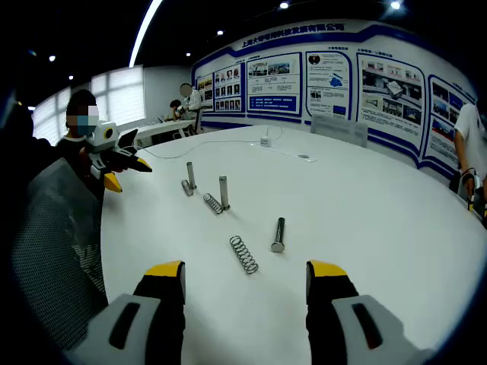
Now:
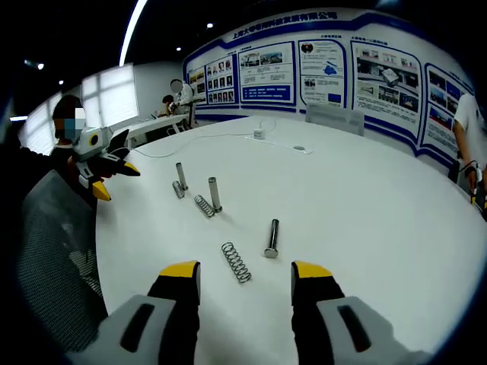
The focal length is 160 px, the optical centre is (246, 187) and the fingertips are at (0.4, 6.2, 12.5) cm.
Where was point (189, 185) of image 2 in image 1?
[197, 185]
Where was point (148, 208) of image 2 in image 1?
[155, 204]
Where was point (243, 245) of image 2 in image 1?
[250, 240]
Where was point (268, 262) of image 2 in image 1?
[274, 256]
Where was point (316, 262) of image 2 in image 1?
[330, 261]
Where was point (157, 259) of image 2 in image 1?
[162, 253]
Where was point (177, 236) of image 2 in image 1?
[185, 230]
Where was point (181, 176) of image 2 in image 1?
[191, 175]
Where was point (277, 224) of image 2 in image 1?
[283, 222]
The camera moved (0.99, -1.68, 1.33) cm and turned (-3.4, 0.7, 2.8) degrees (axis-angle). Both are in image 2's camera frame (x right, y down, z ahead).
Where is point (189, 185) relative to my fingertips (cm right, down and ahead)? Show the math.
Same point in image 1: (197, 185)
Lens distortion: small
Corrected for the turn = (197, 185) rotated by (3.4, -0.7, -2.8) degrees = (194, 178)
Disparity in y = 178 - 185 = -7 px, too small to triangulate
Depth ≈ 32.9 cm
Right of the camera ≈ -12.4 cm
Down from the camera ≈ -0.3 cm
Offset = (right, down, depth) - fingertips = (-12.4, -0.3, 32.9) - (0.4, 6.2, 12.5) = (-12.8, -6.5, 20.4) cm
Would closing now pinch that exact spot? no
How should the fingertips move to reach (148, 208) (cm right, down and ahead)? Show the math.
Same point in image 1: (155, 204)
Lens distortion: too large to triangulate
Depth ≈ 26.5 cm
Right of the camera ≈ -19.0 cm
Down from the camera ≈ 4.2 cm
Offset = (right, down, depth) - fingertips = (-19.0, 4.2, 26.5) - (0.4, 6.2, 12.5) = (-19.4, -2.0, 14.0) cm
Would closing now pinch that exact spot? no
